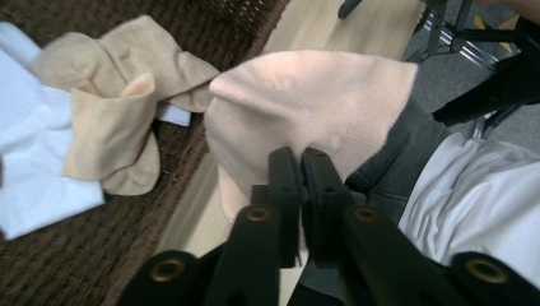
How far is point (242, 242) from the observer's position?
62 mm

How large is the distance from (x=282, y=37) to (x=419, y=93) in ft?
3.375

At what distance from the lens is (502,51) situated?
129.5 cm

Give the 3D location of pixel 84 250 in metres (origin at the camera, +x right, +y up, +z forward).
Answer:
(-0.183, -0.096, 0.270)

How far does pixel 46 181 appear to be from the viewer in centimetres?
25.8

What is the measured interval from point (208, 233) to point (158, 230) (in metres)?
0.115

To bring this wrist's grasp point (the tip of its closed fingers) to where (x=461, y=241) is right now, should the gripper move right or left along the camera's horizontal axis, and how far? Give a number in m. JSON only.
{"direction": "right", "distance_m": 0.245}

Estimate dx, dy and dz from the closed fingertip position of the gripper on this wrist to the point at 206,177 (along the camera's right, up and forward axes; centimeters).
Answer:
(-8.1, -2.0, 19.7)

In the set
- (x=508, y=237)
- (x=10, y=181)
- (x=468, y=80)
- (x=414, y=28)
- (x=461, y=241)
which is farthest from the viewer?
(x=468, y=80)

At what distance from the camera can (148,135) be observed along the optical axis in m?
0.285

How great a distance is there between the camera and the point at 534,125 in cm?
129.4

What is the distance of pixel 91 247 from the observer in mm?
271

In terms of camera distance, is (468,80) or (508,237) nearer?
(508,237)

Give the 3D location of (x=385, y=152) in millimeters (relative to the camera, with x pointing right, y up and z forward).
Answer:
(192, 2, 461)

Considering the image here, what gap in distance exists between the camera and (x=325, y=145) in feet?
0.384

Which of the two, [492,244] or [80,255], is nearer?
[80,255]

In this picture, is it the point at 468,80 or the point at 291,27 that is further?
the point at 468,80

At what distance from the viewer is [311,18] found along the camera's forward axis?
0.359 meters

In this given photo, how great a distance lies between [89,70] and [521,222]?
1.674 ft

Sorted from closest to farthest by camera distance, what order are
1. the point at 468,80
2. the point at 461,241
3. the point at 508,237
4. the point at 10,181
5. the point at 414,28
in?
the point at 10,181, the point at 508,237, the point at 461,241, the point at 414,28, the point at 468,80

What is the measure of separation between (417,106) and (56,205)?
526mm

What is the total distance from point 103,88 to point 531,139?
5.634 ft

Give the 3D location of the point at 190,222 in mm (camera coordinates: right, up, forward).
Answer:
(-88, -76, 303)

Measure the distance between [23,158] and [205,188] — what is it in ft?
0.563

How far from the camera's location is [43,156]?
0.261 m

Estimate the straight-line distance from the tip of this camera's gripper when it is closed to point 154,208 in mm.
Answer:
224

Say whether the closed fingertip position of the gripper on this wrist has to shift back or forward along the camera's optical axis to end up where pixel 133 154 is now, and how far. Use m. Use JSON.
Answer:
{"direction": "forward", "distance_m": 0.164}
